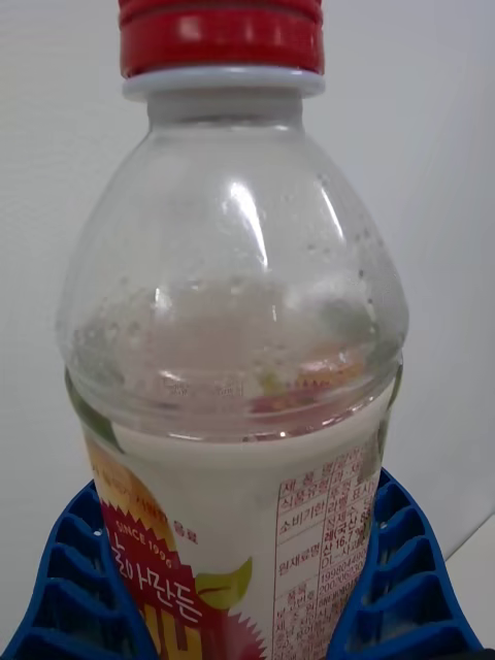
closer to viewer pixel (35, 98) vs pixel (392, 122)	Pixel (35, 98)
pixel (430, 461)/pixel (414, 36) closer to camera	Pixel (414, 36)
pixel (468, 387) range from camera	458 mm
